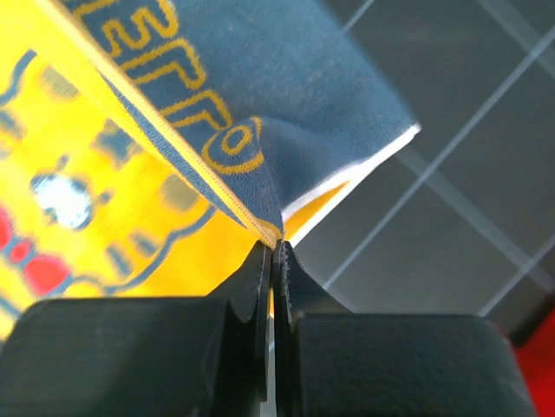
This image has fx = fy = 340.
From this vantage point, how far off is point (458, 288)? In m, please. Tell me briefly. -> 0.243 m, roughly.
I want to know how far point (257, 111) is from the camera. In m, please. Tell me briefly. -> Close to 0.209 m.
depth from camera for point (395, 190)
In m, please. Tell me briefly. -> Somewhere near 0.231 m.
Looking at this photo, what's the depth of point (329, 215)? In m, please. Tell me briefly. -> Maybe 0.232 m.
